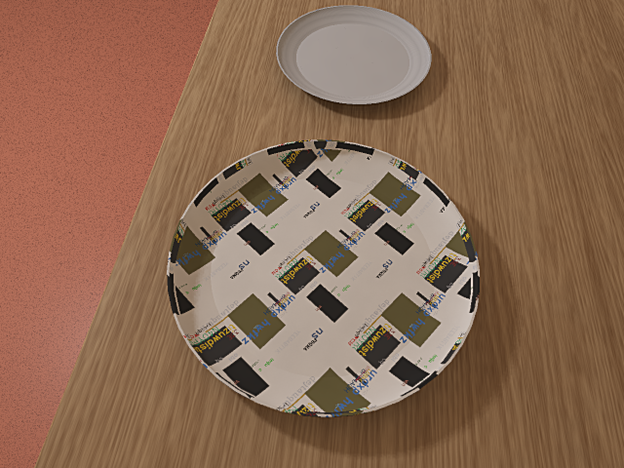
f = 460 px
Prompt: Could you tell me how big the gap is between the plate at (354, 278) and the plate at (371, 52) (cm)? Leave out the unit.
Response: 6.0

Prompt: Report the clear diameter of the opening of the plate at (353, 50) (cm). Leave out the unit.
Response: 17.2

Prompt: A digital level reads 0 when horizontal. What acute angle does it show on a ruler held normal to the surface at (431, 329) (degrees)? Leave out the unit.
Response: 75

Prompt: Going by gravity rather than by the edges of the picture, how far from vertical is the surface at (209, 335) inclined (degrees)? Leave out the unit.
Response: 70

